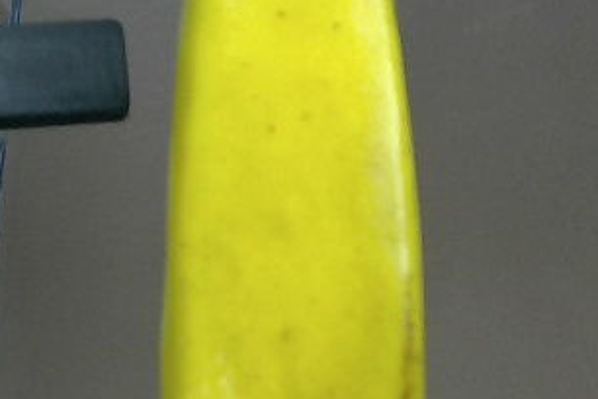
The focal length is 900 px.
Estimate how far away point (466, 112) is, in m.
0.391
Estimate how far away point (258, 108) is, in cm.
11.3
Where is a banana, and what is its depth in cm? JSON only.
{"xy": [294, 343], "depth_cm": 10.8}
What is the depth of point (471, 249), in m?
0.382
